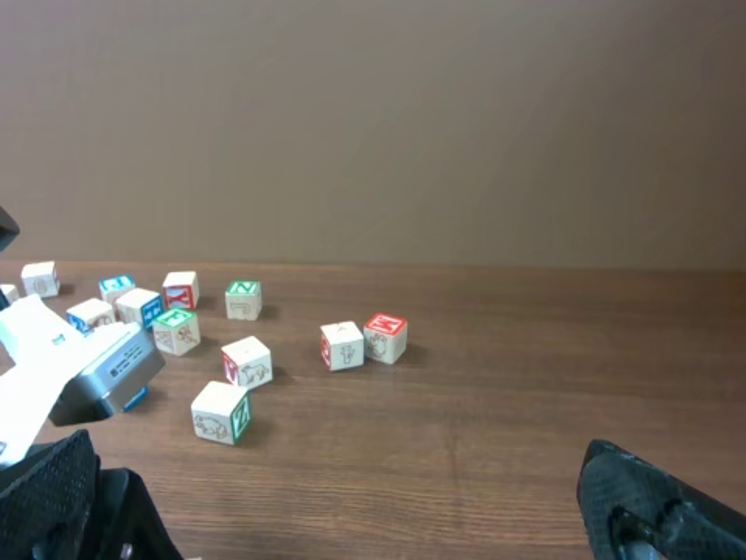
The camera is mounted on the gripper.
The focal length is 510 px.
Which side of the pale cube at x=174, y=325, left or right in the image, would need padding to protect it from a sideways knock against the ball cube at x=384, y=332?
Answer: right
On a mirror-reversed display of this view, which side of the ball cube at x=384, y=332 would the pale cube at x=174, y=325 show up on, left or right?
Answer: right
